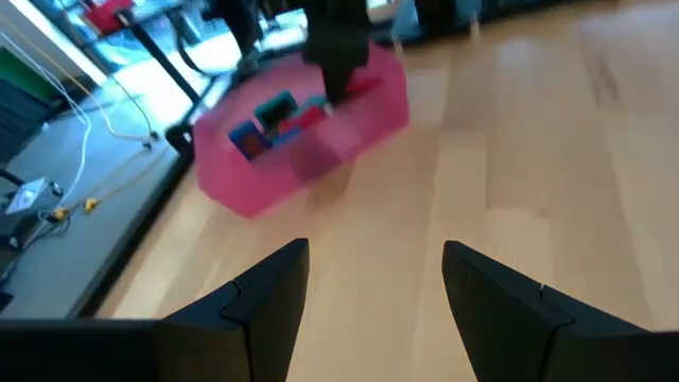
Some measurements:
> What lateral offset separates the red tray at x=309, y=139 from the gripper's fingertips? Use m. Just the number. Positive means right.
-0.046
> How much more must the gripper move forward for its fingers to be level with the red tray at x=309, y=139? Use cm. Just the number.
26.2
